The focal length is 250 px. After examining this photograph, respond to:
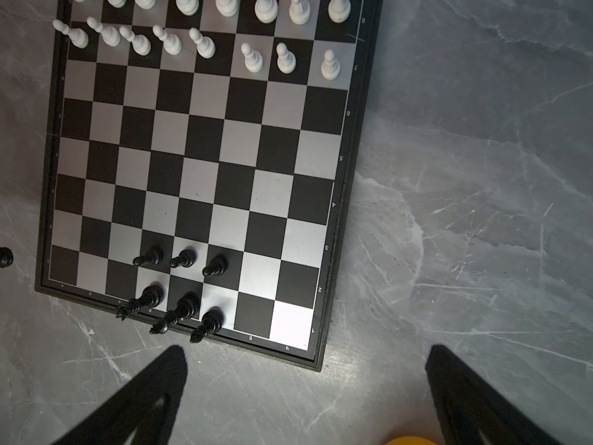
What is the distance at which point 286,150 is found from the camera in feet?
0.718

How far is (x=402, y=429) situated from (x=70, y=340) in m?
0.375

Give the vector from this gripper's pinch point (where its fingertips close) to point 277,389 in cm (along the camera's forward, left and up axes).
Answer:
(16.3, 2.2, -11.0)

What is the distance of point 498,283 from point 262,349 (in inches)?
8.51

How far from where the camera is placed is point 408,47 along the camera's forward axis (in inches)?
8.35

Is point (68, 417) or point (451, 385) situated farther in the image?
point (68, 417)

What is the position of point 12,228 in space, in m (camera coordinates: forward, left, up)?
(0.313, 0.342, -0.006)

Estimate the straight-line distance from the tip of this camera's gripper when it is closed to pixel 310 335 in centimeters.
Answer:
13.9

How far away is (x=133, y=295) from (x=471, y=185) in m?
0.335

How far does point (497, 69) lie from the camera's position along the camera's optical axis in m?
0.200

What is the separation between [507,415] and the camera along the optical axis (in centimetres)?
6.1

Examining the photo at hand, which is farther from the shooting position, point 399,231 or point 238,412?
point 238,412

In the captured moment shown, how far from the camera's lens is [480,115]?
205 millimetres

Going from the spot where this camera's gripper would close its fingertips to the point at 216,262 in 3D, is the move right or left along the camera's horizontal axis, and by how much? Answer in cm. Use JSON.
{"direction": "left", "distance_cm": 7.5}

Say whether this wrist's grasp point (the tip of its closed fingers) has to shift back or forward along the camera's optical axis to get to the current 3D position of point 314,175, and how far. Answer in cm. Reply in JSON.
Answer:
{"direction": "forward", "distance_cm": 12.0}

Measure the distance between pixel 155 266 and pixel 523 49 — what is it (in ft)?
1.228

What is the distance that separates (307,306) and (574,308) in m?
0.223

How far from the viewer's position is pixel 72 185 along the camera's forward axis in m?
0.266

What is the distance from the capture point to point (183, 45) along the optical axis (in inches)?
9.09

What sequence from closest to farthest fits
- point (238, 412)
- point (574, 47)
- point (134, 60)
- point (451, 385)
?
1. point (451, 385)
2. point (574, 47)
3. point (134, 60)
4. point (238, 412)

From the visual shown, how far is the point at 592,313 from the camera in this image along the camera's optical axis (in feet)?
0.651

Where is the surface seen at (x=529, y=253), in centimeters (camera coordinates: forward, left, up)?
(20.5, -19.8, -2.5)

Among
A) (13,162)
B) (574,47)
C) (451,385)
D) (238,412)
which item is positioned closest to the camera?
(451,385)

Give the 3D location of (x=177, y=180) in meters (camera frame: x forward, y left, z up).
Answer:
(0.241, 0.113, 0.038)

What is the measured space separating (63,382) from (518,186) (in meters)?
0.521

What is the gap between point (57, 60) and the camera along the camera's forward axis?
0.258 meters

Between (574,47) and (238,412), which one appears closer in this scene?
(574,47)
